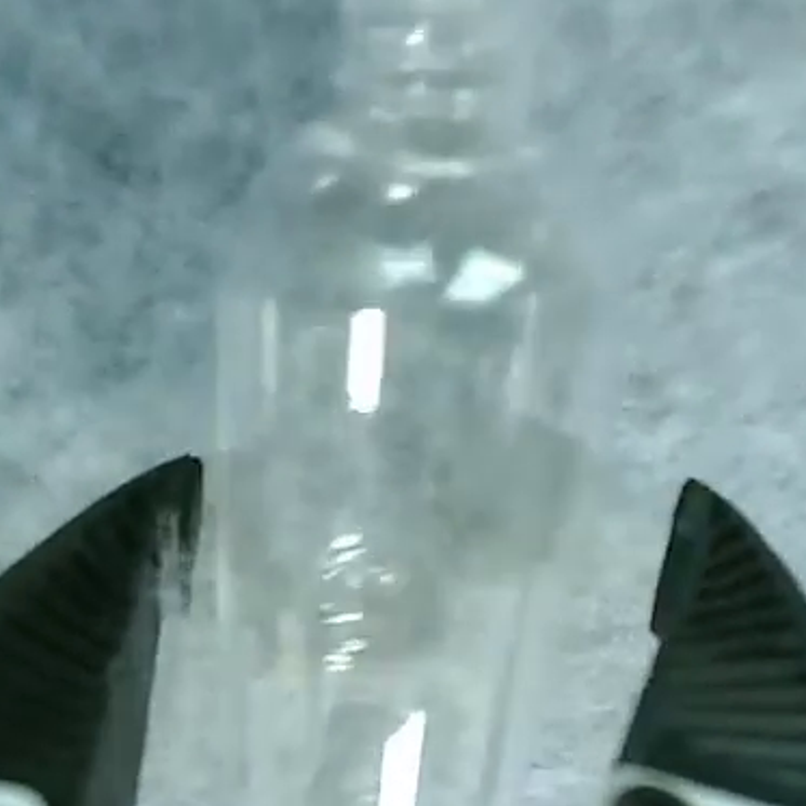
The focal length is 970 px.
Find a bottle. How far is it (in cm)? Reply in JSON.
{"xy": [398, 472], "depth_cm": 12.9}
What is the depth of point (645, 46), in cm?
11.0
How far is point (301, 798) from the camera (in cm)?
15.6
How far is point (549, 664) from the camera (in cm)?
15.0
